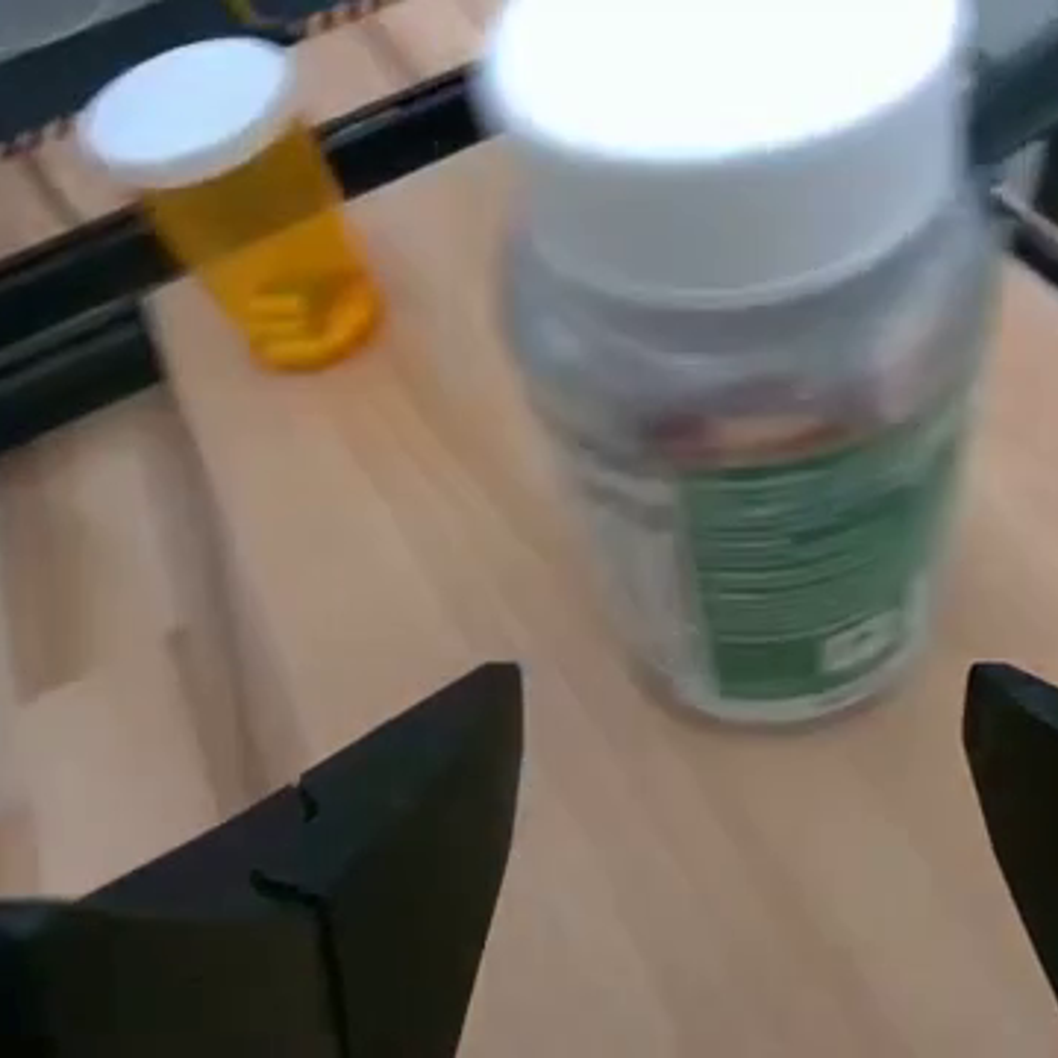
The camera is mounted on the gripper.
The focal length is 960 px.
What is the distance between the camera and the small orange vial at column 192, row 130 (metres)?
About 0.194 m
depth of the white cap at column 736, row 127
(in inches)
About 3.4 in
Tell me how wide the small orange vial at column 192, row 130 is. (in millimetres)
About 40 mm
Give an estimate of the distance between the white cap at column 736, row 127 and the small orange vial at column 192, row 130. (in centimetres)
About 15.6 cm
